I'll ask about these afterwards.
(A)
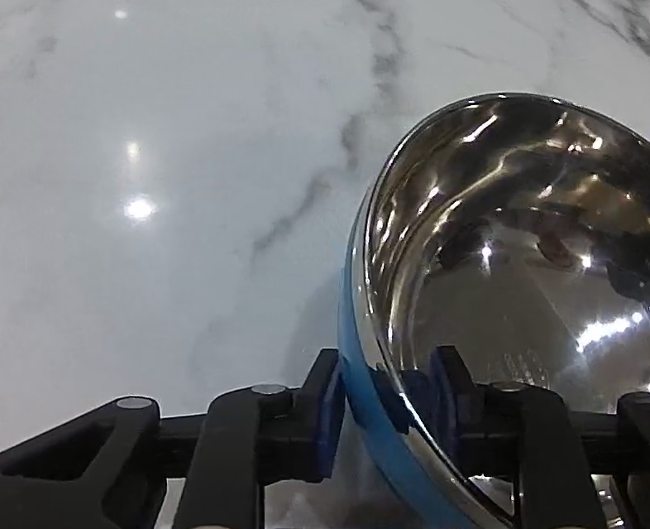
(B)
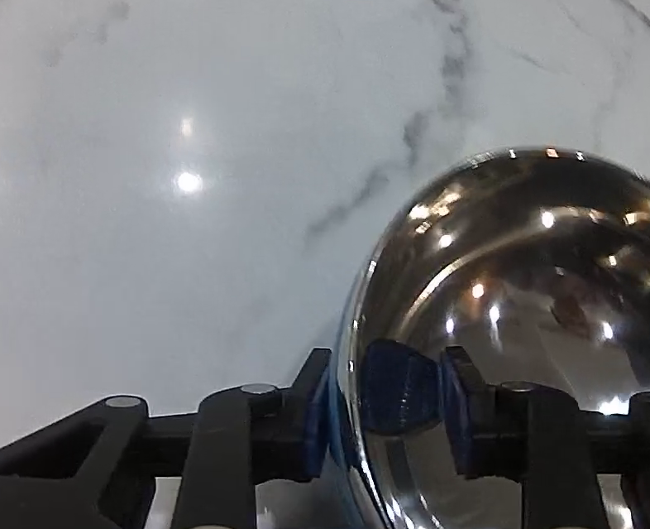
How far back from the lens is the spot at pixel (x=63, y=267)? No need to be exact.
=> 18 centimetres
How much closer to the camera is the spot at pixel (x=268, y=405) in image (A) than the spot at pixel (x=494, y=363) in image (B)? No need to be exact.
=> 7 centimetres
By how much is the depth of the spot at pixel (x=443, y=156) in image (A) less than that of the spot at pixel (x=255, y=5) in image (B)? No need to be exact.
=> 9 centimetres
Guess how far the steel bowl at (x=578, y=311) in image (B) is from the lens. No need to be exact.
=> 17 centimetres
